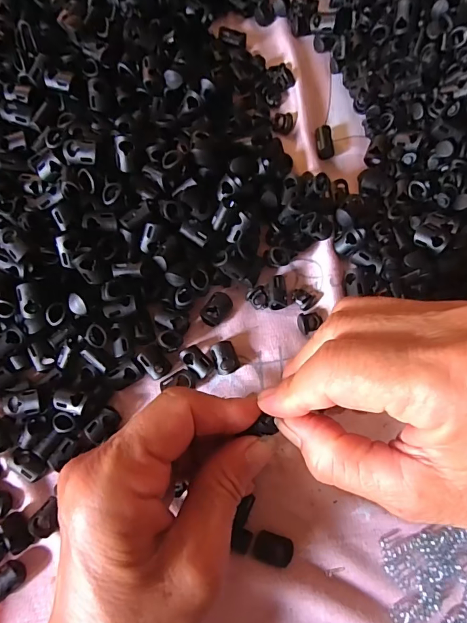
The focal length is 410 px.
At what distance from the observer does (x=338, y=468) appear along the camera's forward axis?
0.501 feet

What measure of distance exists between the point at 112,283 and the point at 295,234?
115mm

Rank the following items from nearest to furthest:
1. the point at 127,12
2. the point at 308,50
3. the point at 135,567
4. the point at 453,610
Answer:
the point at 135,567
the point at 453,610
the point at 127,12
the point at 308,50

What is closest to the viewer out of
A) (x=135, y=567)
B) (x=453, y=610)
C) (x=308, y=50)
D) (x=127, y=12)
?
(x=135, y=567)

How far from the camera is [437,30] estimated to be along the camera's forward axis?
27.9 centimetres

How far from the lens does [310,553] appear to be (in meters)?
0.217

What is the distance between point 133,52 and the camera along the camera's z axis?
0.274m

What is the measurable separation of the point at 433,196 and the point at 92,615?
282mm

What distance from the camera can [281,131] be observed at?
0.293 m

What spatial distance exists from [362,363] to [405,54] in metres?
0.266

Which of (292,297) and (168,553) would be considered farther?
(292,297)

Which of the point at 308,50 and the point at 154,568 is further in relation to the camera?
the point at 308,50

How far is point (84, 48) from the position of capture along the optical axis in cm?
26.8

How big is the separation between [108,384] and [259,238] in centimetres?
13.0

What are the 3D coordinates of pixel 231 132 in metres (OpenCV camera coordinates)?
(-0.001, -0.118, 0.278)

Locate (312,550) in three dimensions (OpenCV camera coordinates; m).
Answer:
(0.043, 0.132, 0.217)

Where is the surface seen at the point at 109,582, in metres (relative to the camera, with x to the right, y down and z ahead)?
(-0.042, 0.091, 0.133)

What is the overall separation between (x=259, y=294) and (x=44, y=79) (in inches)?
7.50

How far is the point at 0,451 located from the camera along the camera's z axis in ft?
0.735

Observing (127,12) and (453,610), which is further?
(127,12)

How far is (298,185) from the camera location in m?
0.260

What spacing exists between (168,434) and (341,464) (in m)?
0.067

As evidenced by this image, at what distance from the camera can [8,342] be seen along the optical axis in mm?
232
